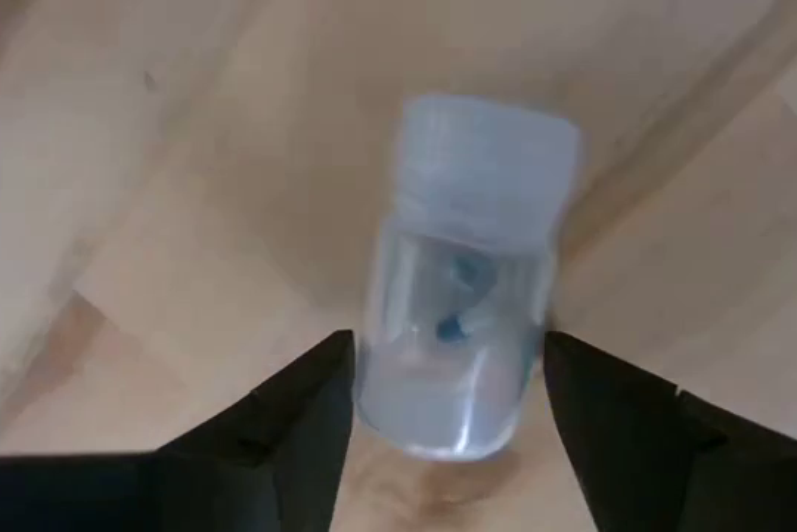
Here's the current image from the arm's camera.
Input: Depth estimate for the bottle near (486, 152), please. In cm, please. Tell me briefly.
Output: Approximately 9.8 centimetres.
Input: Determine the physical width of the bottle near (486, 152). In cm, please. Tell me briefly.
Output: Approximately 3.9 centimetres.
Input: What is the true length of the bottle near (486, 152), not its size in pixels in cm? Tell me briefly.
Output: It's about 7.8 centimetres long.
